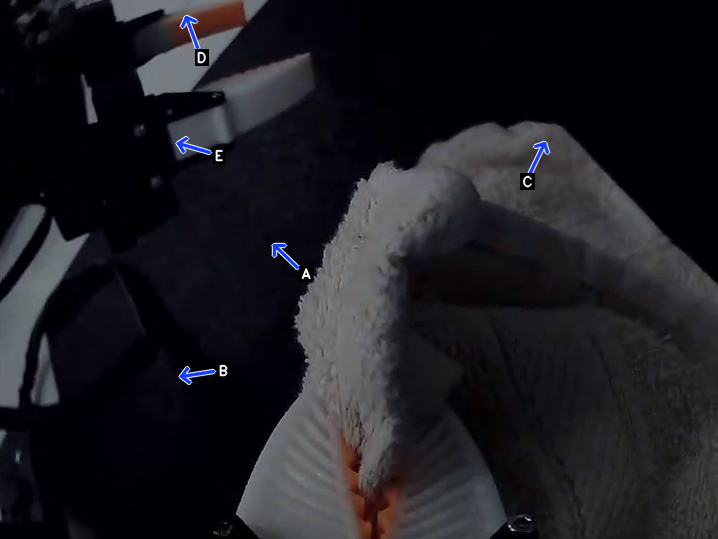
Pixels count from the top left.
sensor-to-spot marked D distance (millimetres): 276
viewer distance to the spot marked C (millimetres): 223
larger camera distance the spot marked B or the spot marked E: spot marked B
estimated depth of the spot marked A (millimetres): 331
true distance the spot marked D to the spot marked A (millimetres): 131
